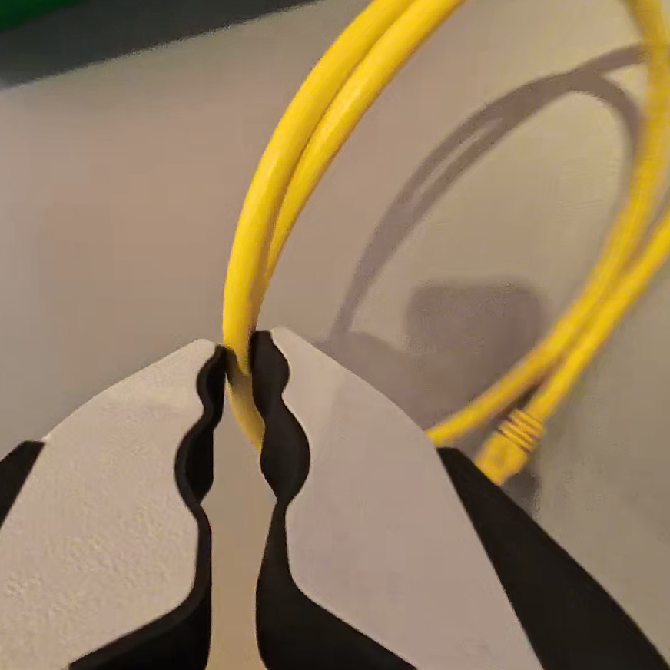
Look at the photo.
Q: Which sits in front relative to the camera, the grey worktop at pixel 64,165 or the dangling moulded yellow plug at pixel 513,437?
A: The dangling moulded yellow plug
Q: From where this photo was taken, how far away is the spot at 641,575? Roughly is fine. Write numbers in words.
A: Twenty-four centimetres
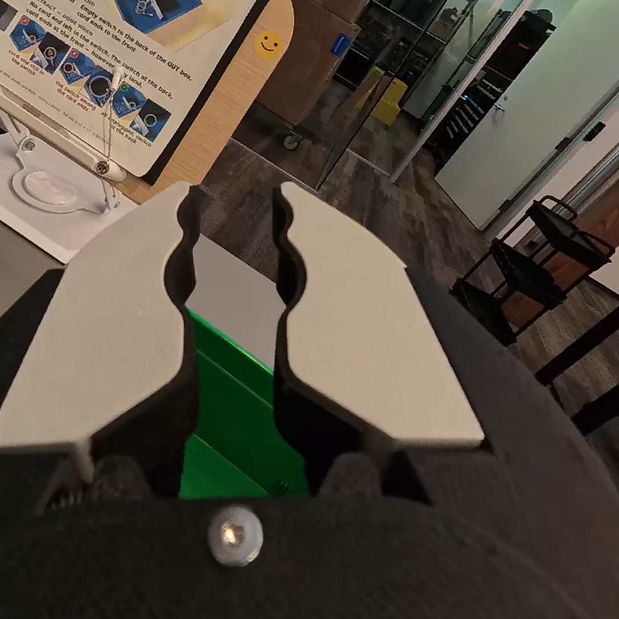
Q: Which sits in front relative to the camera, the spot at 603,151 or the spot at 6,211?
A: The spot at 6,211
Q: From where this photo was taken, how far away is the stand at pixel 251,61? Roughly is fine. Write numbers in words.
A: Thirty-seven centimetres
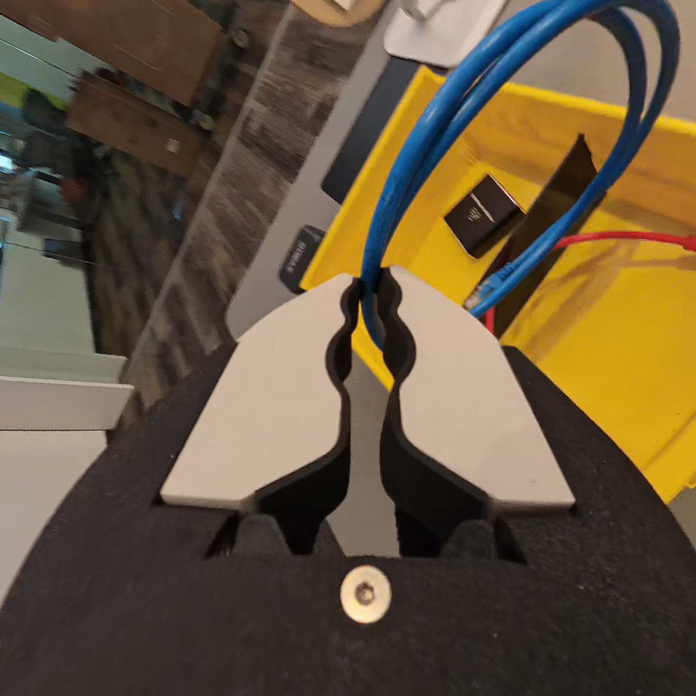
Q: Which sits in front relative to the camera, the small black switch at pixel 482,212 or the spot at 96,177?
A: The small black switch at pixel 482,212
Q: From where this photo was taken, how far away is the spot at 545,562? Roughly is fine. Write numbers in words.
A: Six centimetres
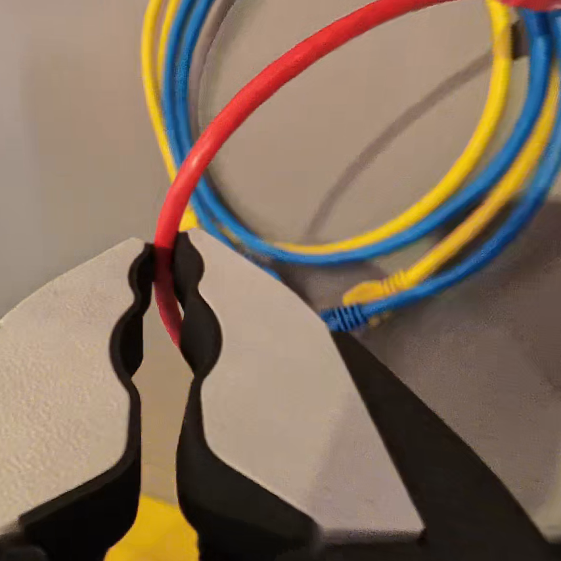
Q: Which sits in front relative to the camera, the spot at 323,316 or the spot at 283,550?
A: The spot at 283,550
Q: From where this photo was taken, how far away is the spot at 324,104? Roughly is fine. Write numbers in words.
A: Twenty-four centimetres
